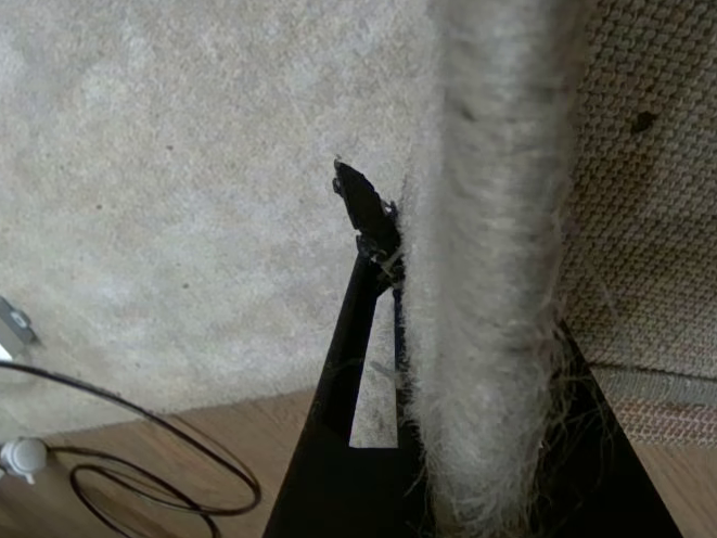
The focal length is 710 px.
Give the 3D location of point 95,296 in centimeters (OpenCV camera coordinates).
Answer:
(-22.9, 2.5, 63.1)

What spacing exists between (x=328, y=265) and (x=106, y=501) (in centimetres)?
71.2

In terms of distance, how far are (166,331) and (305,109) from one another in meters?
0.301

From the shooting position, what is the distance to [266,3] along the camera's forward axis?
0.367 meters

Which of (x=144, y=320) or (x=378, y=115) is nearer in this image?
(x=378, y=115)

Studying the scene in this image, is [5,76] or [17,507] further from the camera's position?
[17,507]

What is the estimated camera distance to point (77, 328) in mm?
685

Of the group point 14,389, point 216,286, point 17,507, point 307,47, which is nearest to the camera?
point 307,47

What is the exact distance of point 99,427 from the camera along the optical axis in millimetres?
837

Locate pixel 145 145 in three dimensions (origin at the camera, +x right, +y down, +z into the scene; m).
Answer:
(-0.140, -0.081, 0.474)

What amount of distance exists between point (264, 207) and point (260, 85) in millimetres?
94

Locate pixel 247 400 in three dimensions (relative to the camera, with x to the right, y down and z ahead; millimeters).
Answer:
(-102, 124, 669)

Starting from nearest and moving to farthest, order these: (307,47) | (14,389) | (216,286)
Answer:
(307,47)
(216,286)
(14,389)

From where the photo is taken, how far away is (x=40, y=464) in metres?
0.954

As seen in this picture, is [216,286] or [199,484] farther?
[199,484]

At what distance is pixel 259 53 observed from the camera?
1.279ft

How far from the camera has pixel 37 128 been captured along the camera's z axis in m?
0.503

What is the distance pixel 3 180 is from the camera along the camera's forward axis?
1.833 ft

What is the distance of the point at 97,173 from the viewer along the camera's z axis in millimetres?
512

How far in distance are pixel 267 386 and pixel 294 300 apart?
134mm

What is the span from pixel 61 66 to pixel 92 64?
26 millimetres

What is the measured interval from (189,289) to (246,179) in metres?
0.146

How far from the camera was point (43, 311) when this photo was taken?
685mm
